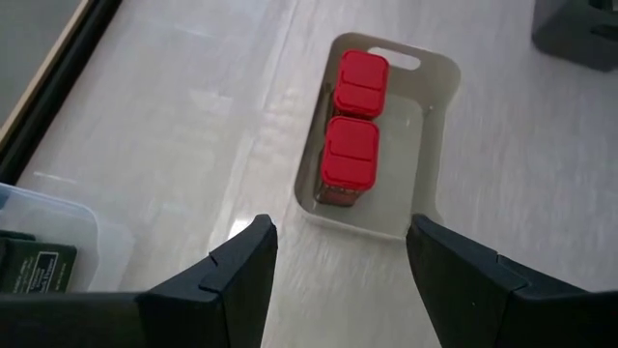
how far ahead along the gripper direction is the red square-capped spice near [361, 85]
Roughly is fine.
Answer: Looking down the gripper's axis, the fingertips are behind the red square-capped spice near [361, 85] by 21 cm.
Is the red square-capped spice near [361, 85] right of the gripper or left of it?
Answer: The side of the gripper that the red square-capped spice near [361, 85] is on is the right.
